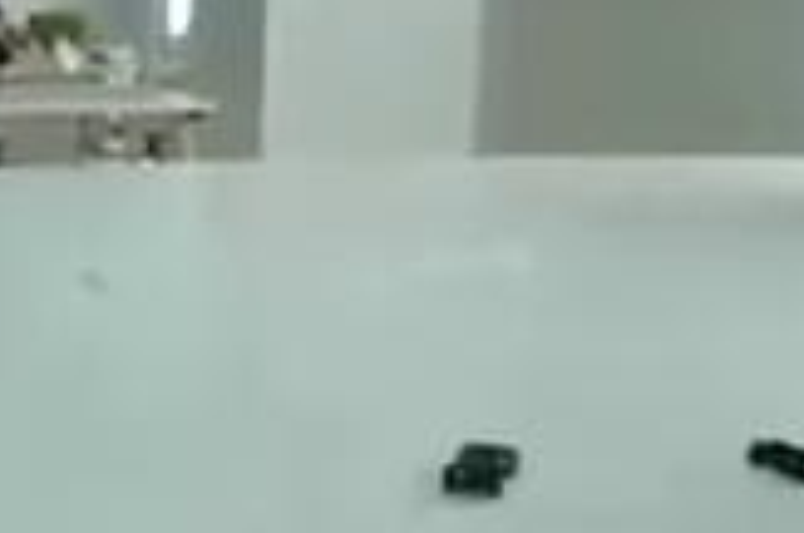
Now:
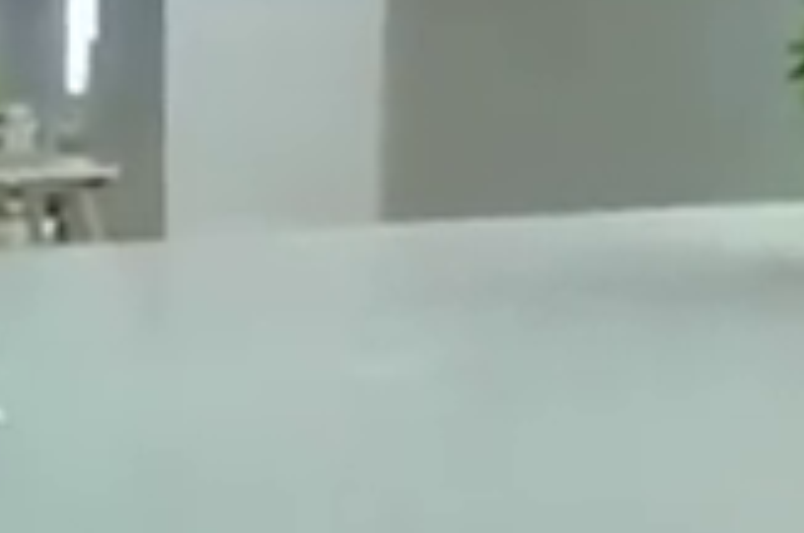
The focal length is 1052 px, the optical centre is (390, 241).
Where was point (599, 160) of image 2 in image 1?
[689, 117]
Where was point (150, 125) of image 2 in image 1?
[250, 66]
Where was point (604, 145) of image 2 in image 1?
[694, 103]
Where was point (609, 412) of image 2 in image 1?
[652, 301]
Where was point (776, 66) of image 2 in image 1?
out of view
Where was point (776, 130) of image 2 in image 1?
out of view
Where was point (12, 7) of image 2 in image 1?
out of view
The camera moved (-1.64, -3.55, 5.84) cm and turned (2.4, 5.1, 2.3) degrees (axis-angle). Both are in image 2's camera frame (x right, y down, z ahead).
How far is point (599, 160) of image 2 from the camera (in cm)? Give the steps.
Same point in image 1: (689, 117)
Lens distortion: too large to triangulate
Depth by eye ≈ 331.3 cm
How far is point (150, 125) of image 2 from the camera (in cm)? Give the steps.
Same point in image 1: (250, 66)
Lens distortion: small
Without the rotation = (250, 66) rotated by (-2.4, -5.1, -2.3) degrees = (148, 116)
Disparity in y = 116 - 125 = -9 px, too small to triangulate
Depth by eye ≈ 321.2 cm
